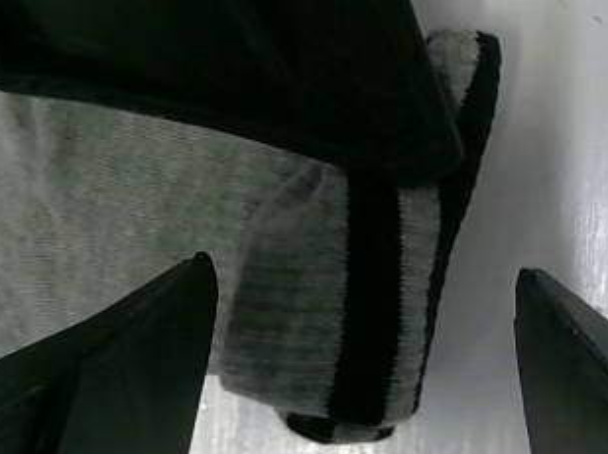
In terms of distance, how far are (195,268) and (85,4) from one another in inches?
2.06

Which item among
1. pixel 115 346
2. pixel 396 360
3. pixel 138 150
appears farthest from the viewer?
pixel 138 150

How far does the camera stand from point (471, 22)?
0.162m

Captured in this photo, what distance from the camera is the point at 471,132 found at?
15.2 centimetres

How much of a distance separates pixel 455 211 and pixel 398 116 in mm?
32

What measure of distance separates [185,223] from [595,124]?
92 mm

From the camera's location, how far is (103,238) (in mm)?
181

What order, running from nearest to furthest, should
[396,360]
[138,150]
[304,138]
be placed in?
1. [304,138]
2. [396,360]
3. [138,150]

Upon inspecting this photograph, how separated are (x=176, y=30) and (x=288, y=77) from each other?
18mm

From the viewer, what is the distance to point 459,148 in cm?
14.0

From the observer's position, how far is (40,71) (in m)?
0.114

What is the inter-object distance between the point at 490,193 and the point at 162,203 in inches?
2.88

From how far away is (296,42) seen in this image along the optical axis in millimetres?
116

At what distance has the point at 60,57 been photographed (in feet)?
0.375

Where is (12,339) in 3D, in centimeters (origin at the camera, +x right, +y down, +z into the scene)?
(-6.8, 2.6, 19.1)

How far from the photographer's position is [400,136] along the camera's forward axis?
131 mm

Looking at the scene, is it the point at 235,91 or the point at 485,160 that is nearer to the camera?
the point at 235,91

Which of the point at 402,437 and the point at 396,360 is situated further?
the point at 402,437

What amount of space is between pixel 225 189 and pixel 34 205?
0.149 feet

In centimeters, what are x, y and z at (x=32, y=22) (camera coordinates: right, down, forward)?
(-3.7, -2.9, 11.1)

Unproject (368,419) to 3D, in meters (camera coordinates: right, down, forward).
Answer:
(0.013, 0.038, 0.154)

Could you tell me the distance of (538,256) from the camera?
16.5cm
